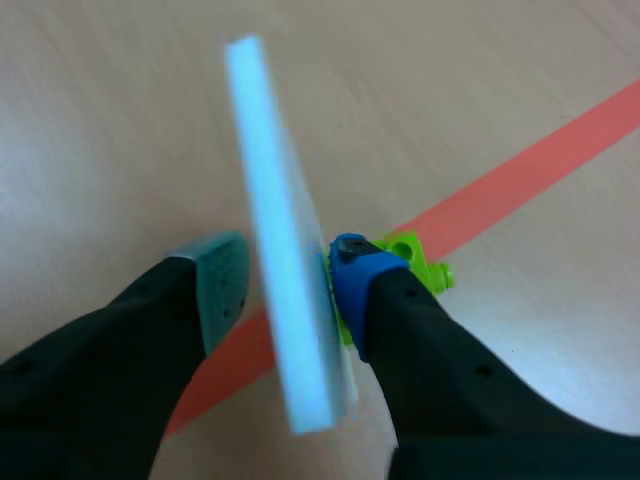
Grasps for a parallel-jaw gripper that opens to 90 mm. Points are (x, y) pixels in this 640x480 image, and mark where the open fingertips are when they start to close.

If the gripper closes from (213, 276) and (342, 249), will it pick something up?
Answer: Yes

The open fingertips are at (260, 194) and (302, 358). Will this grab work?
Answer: No

